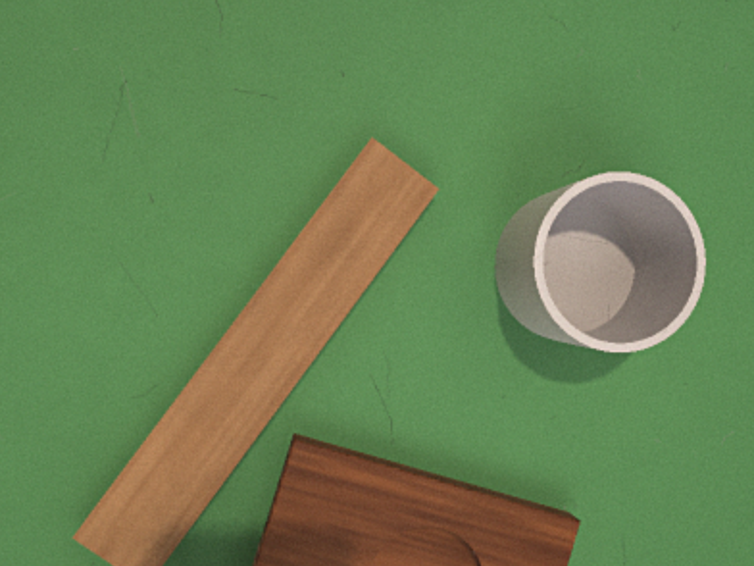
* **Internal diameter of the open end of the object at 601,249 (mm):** 48
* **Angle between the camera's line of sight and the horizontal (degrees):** 82
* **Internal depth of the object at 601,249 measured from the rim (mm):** 38
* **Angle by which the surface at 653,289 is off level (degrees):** 89
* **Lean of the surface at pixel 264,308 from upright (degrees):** 90
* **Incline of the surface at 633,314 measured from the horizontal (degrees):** 89
